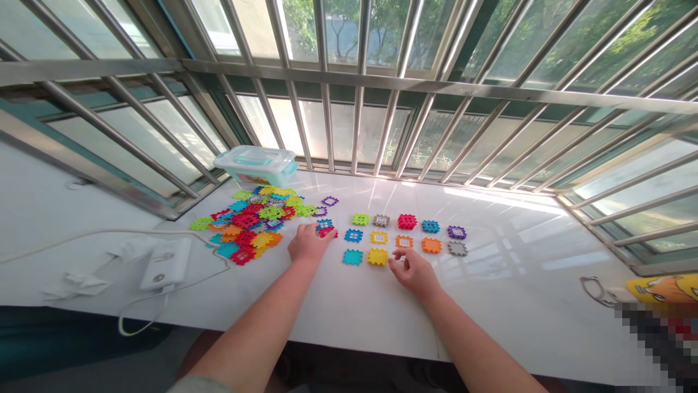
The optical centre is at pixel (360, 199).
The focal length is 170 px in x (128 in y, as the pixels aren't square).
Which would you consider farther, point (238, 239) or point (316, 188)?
point (316, 188)

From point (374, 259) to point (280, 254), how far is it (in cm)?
26.0

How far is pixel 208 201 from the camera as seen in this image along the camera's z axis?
0.61 meters

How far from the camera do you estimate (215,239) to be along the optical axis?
19.34 inches

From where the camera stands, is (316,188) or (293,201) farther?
(316,188)

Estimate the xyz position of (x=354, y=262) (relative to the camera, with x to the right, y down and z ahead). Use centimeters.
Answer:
(-1.5, 22.7, 46.0)

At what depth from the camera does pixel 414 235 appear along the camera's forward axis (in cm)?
54.2

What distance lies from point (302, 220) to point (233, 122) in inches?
23.31

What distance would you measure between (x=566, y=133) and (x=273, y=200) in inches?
48.61

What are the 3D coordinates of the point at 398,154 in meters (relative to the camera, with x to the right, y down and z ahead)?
(0.163, -0.252, 0.714)

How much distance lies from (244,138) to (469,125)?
3.044 feet

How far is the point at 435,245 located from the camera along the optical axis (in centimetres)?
50.2

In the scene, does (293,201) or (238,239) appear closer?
(238,239)

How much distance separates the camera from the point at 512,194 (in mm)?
788

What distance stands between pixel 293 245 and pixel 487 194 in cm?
86.3

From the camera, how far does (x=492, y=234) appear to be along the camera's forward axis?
3.652ft

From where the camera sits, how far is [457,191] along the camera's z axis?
0.78 m

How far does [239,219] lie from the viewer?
521 mm

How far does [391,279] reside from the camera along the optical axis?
0.44 m

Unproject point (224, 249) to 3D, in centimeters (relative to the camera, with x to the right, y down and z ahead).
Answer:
(-37.6, 18.4, 46.9)

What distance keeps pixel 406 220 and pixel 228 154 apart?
71.9 cm

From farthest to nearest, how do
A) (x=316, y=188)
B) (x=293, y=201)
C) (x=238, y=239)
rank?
(x=316, y=188) > (x=293, y=201) > (x=238, y=239)

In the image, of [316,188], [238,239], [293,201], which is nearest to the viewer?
[238,239]
